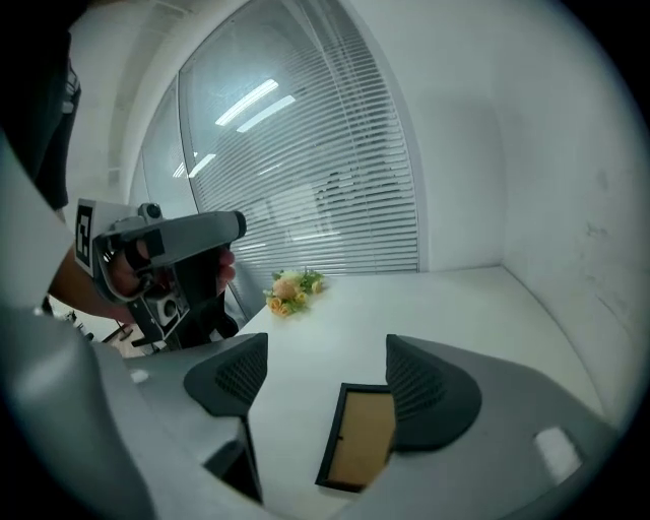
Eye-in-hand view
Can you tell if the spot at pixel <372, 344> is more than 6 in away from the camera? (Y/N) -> Y.
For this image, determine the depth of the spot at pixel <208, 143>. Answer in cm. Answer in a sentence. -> In camera coordinates, the spot at pixel <208, 143> has a depth of 58.6 cm.
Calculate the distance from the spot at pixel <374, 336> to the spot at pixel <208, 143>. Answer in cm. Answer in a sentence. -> distance from the spot at pixel <374, 336> to the spot at pixel <208, 143> is roughly 110.8 cm
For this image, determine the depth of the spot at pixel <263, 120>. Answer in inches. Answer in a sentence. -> The spot at pixel <263, 120> lies at roughly 18.6 in from the camera.
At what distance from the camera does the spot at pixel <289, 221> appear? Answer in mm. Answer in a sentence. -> Looking through the camera, the spot at pixel <289, 221> is about 628 mm away.
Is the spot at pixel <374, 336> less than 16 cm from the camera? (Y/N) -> N.
